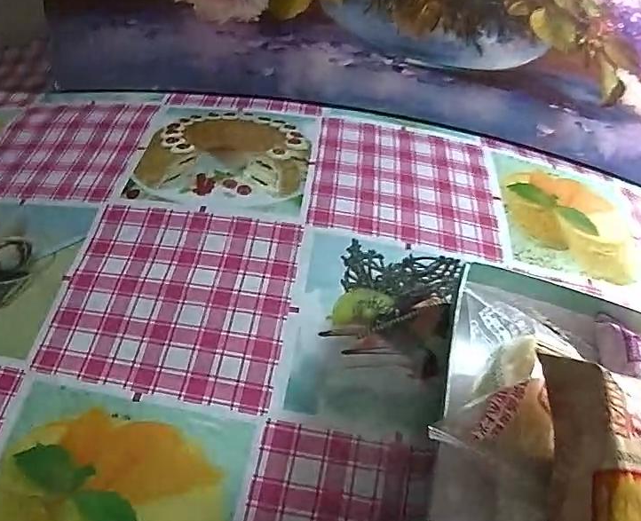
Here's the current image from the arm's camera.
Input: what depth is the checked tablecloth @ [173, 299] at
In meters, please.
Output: The z-distance from the camera to the checked tablecloth @ [173, 299] is 0.280 m.
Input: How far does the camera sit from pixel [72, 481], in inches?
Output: The estimated depth of pixel [72, 481] from the camera is 8.1 in.
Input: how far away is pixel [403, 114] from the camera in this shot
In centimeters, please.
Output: The camera is separated from pixel [403, 114] by 41.8 cm.
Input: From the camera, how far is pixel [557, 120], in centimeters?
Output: Pixel [557, 120] is at a depth of 40.1 cm.
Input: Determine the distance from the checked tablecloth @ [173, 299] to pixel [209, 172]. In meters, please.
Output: The direct distance between the checked tablecloth @ [173, 299] and pixel [209, 172] works out to 0.108 m.
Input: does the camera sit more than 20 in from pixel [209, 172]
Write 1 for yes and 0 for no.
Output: 0
